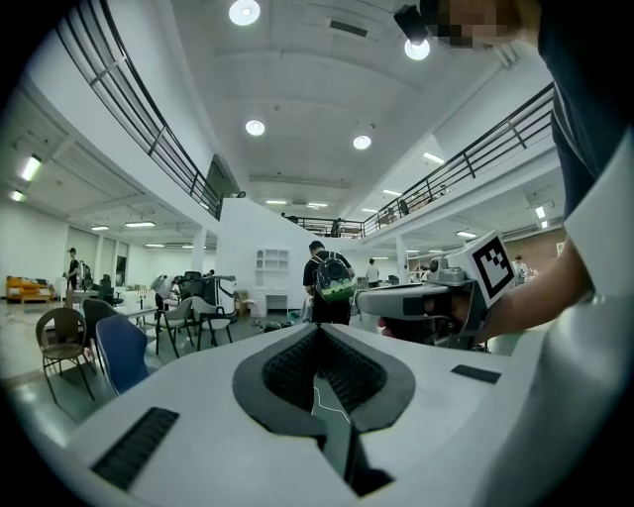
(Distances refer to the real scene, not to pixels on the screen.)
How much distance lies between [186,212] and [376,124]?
6626mm

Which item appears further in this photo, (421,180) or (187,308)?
(421,180)

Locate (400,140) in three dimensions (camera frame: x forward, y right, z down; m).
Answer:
(4.428, 3.124, -4.171)

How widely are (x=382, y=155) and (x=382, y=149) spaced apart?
12.77 inches

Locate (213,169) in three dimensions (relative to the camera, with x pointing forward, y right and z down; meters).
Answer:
(5.738, -4.906, -3.850)

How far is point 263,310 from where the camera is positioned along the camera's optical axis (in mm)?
4153

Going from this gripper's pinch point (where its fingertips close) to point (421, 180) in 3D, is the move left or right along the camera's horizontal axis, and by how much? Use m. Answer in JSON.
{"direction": "right", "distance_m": 3.393}

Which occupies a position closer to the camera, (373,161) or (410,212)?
(410,212)

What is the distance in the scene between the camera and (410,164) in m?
5.871

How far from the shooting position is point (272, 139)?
513.4 cm

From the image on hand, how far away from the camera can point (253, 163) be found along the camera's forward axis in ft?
21.372

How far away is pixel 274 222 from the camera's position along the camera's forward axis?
5138mm

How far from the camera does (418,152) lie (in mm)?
5068

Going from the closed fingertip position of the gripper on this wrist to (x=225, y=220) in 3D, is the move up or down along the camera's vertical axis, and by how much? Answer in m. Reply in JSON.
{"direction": "up", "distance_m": 1.165}

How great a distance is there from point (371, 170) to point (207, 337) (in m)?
8.662

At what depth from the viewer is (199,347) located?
1617 millimetres

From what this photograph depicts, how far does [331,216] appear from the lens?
10917 millimetres

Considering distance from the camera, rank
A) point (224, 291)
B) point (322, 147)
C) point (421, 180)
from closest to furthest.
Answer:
point (224, 291) < point (421, 180) < point (322, 147)

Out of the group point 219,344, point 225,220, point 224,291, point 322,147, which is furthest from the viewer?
point 322,147

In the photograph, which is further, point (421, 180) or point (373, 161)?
point (373, 161)

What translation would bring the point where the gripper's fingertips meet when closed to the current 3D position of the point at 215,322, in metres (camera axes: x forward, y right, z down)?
(1.799, -1.567, 1.041)

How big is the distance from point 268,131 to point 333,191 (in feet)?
17.370

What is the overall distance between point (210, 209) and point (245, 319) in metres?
3.818

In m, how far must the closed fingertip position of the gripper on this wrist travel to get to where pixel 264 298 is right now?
4.660

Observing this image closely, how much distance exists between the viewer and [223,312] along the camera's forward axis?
2224mm

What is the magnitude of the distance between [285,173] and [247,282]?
19.714ft

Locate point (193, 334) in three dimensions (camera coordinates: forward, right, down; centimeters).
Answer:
(224.1, -245.1, 165.4)
